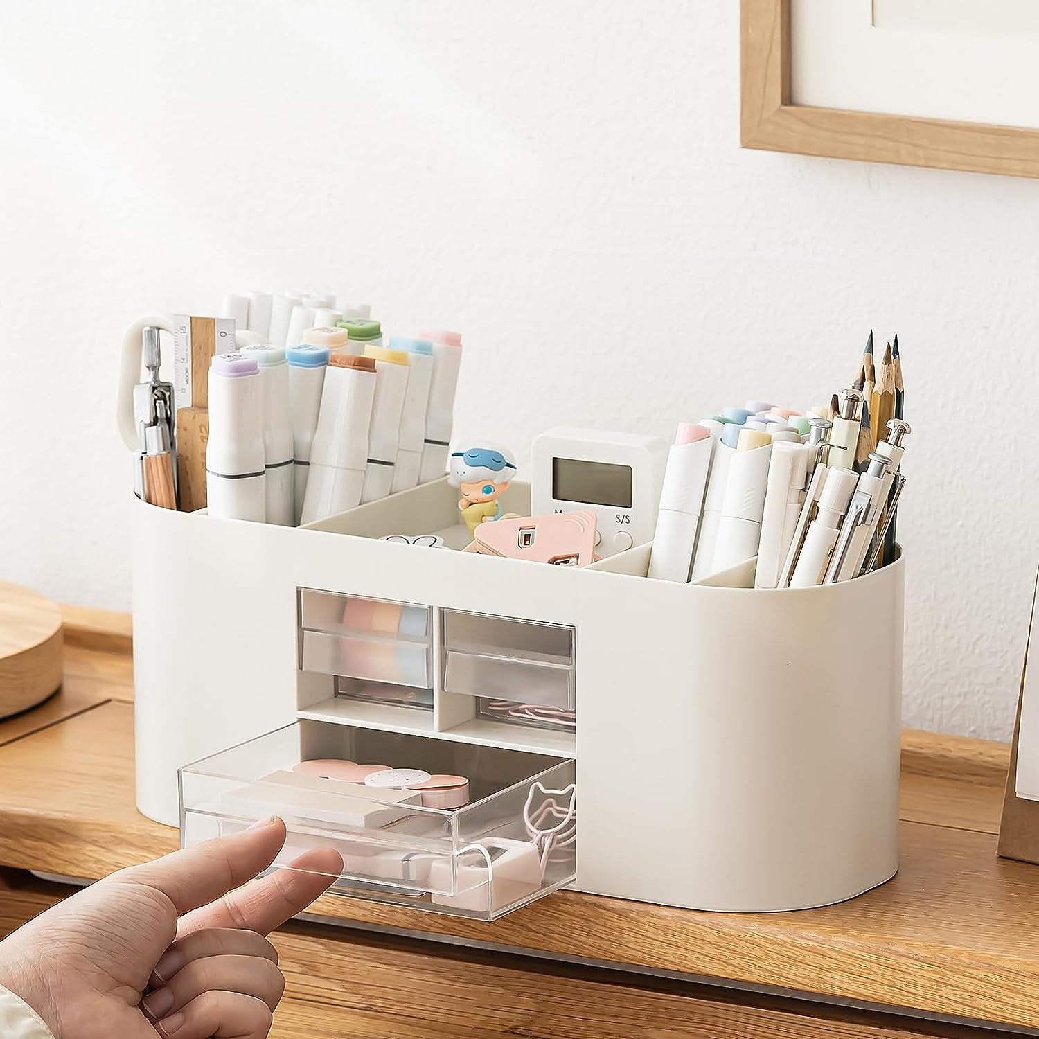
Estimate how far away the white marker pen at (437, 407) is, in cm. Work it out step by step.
Opposite edges: (445, 331), (437, 479)
Real size parallel to the image plane ≈ 5.8 cm
Size in pixels = √((445 − 437)² + (479 − 331)²) = 148 px
Focal length ≈ 3760 px
Distance from the camera = focal length × real size ÷ size in pixels = 3760 × 5.8 ÷ 148 = 147.4 cm
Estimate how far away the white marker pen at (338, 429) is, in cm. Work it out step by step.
Opposite edges: (353, 354), (328, 518)
Real size parallel to the image plane ≈ 6.3 cm
Size in pixels = √((353 − 328)² + (518 − 354)²) = 166 px
Distance from the camera = focal length × real size ÷ size in pixels = 3760 × 6.3 ÷ 166 = 142.7 cm
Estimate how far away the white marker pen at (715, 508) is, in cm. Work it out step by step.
Opposite edges: (725, 417), (708, 575)
Real size parallel to the image plane ≈ 5.8 cm
Size in pixels = √((725 − 708)² + (575 − 417)²) = 159 px
Distance from the camera = focal length × real size ÷ size in pixels = 3760 × 5.8 ÷ 159 = 137.2 cm
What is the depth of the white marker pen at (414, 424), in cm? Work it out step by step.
Opposite edges: (410, 338), (412, 488)
Real size parallel to the image plane ≈ 5.8 cm
Size in pixels = √((412 − 410)² + (488 − 338)²) = 150 px
Distance from the camera = focal length × real size ÷ size in pixels = 3760 × 5.8 ÷ 150 = 145.4 cm
